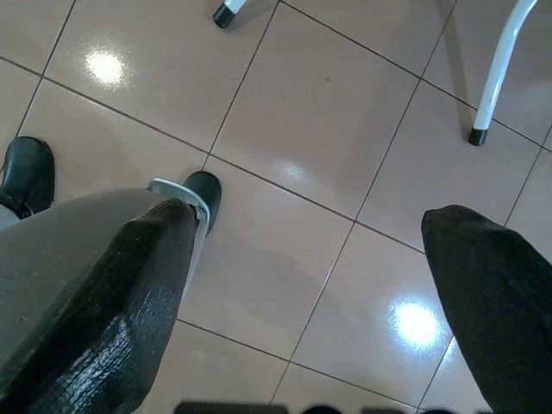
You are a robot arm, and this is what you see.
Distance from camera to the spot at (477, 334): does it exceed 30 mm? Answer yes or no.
Yes.
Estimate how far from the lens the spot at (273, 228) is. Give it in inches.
It's 25.3 in away.
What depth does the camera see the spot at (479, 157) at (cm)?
The camera is 66.6 cm from the spot at (479, 157).
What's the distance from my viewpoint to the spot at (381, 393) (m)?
It's about 0.706 m away.
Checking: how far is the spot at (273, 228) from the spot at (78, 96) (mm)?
Somewhere around 394 mm.
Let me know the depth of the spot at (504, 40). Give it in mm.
It's 570 mm away.
